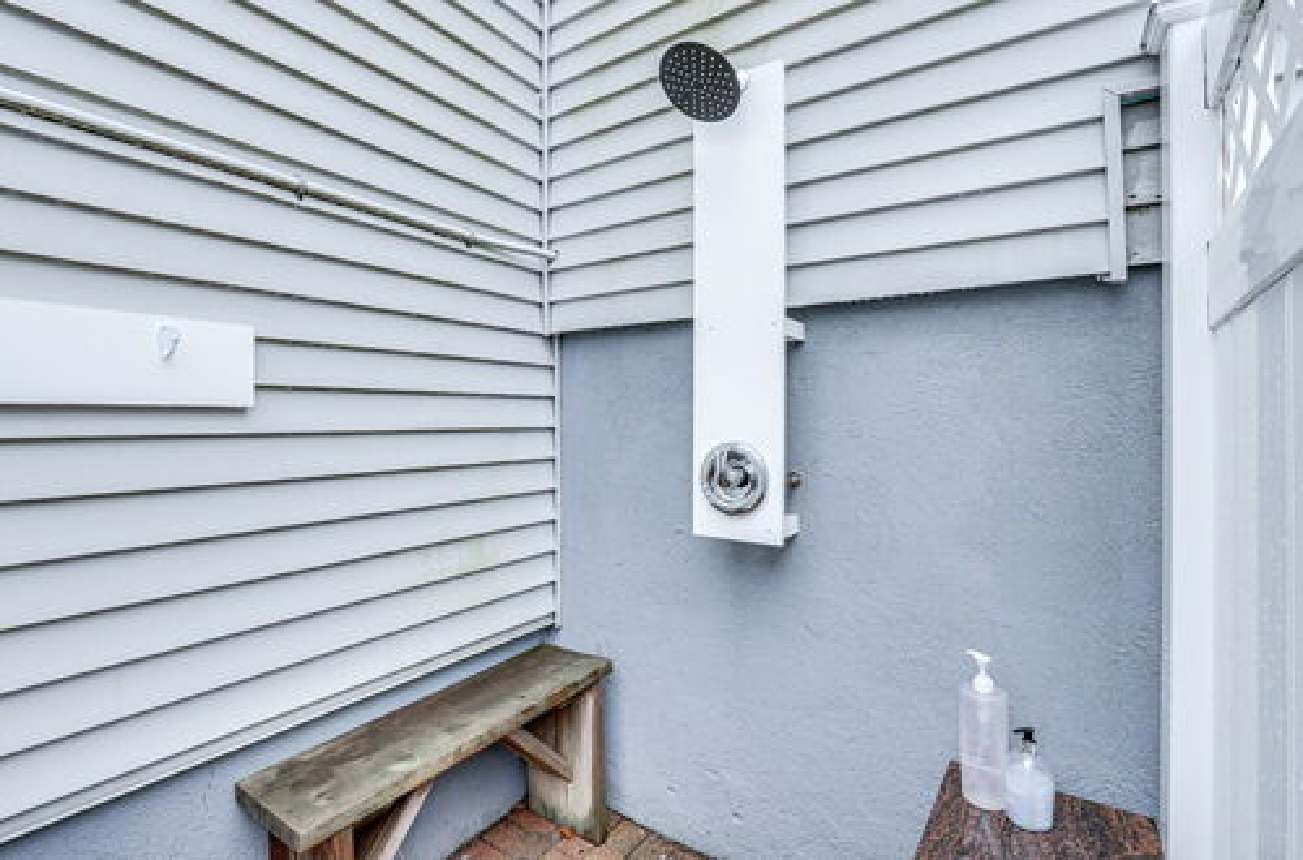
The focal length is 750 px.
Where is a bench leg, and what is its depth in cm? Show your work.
Location: (582, 762)
Edge pixels: (574, 830), (582, 694)
Size in pixels = sqrt((582 - 574)^2 + (830 - 694)^2) = 136 px
Physical size: about 35.2 cm
Depth = focal length * physical size / size in pixels = 750 * 35.2 / 136 = 194.1 cm
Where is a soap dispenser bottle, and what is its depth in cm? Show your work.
Location: (983, 736)
Edge pixels: (981, 652), (983, 809)
Size in pixels = sqrt((983 - 981)^2 + (809 - 652)^2) = 157 px
Physical size: about 28.9 cm
Depth = focal length * physical size / size in pixels = 750 * 28.9 / 157 = 138.1 cm
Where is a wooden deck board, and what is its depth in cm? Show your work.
Location: (410, 746)
Edge pixels: (256, 819), (603, 658)
Size in pixels = sqrt((603 - 256)^2 + (819 - 658)^2) = 383 px
Physical size: about 78.1 cm
Depth = focal length * physical size / size in pixels = 750 * 78.1 / 383 = 152.9 cm
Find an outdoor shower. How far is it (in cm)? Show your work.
Location: (738, 293)
Edge pixels: (712, 48), (749, 538)
Size in pixels = sqrt((749 - 712)^2 + (538 - 48)^2) = 491 px
Physical size: about 103.0 cm
Depth = focal length * physical size / size in pixels = 750 * 103.0 / 491 = 157.3 cm
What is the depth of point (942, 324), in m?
1.53
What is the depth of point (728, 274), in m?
1.61
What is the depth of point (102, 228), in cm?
125.0
